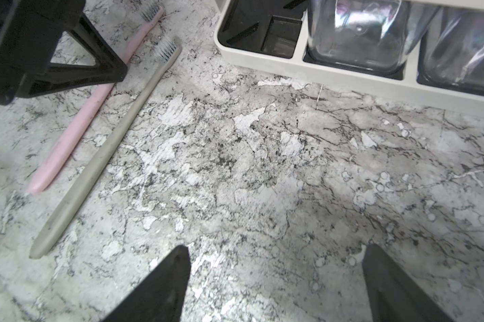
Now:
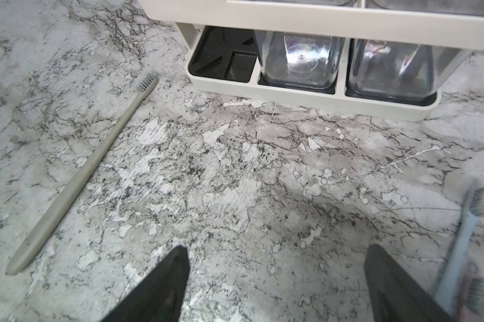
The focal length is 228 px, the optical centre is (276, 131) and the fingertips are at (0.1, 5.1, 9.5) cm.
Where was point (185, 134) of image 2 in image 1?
[213, 116]
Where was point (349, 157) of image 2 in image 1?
[413, 161]
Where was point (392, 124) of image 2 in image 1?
[472, 122]
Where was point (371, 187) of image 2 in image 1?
[441, 201]
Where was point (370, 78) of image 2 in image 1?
[454, 62]
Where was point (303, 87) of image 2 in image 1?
[360, 68]
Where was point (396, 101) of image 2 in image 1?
out of view
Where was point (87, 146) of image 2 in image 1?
[106, 123]
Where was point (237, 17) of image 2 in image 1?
out of view
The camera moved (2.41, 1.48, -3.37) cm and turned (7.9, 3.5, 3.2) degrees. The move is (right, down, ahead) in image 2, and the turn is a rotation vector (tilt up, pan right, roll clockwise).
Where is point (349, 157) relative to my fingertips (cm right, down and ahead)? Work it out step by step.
In image 1: (413, 161)
Lens distortion: small
Without the rotation = (413, 161) rotated by (-7.9, -3.5, -3.2) degrees = (400, 185)
Parallax in x = 400 - 349 = 51 px
Pixels from centre = 400 - 276 = 124 px
Depth = (focal length × move right - pixels from centre × move ahead) / parallax = (228 × 2.41 - 124 × (-3.37)) / 51 = (549.48 - (-417.88)) / 51 = 967.36 / 51 = 19.0 cm
Right of the camera = (x - centre x) × depth / focal length = (349 - 276) × 19.0 / 228 = 6.1 cm
Down from the camera = (y - centre y) × depth / focal length = (157 - 131) × 19.0 / 228 = 2.2 cm
From the fingertips = (right, down, depth) - fingertips = (6.1, 2.2, 19.0) - (0.1, 5.1, 9.5) = (6.0, -2.9, 9.5) cm
Between the fingers? no
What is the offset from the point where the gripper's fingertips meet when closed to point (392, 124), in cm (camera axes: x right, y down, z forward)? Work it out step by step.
In image 1: (472, 122)
Lens distortion: small
Without the rotation = (472, 122) rotated by (-7.9, -3.5, -3.2) degrees = (449, 143)
Parallax in x = 449 - 392 = 57 px
Pixels from centre = 449 - 276 = 173 px
Depth = (focal length × move right - pixels from centre × move ahead) / parallax = (228 × 2.41 - 173 × (-3.37)) / 57 = (549.48 - (-583.01)) / 57 = 1132.49 / 57 = 19.9 cm
Right of the camera = (x - centre x) × depth / focal length = (392 - 276) × 19.9 / 228 = 10.1 cm
Down from the camera = (y - centre y) × depth / focal length = (124 - 131) × 19.9 / 228 = -0.6 cm
From the fingertips = (right, down, depth) - fingertips = (10.1, -0.6, 19.9) - (0.1, 5.1, 9.5) = (10.0, -5.7, 10.4) cm
Between the fingers? no
